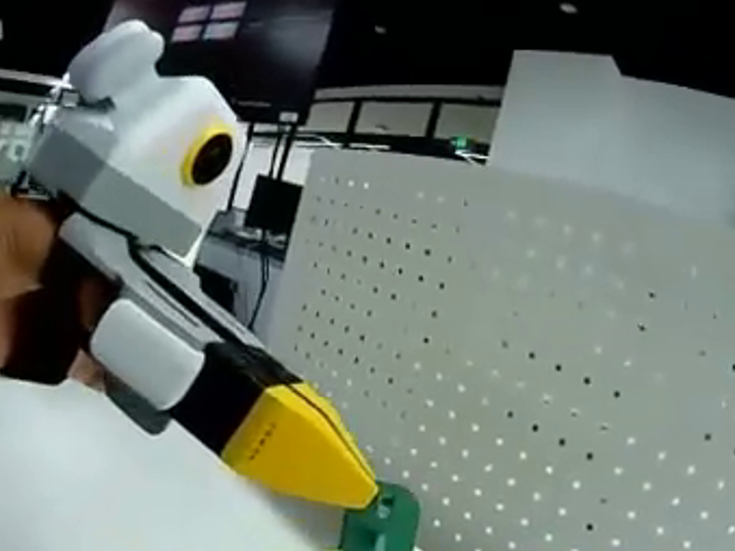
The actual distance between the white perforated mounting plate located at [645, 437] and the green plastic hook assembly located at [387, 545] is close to twenty-four centimetres.
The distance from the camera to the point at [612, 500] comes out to twenty-seven centimetres.
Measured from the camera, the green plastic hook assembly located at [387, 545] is twelve centimetres away.
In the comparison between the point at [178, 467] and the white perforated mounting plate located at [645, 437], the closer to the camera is the white perforated mounting plate located at [645, 437].
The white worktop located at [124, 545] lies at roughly twenty-nine centimetres from the camera.
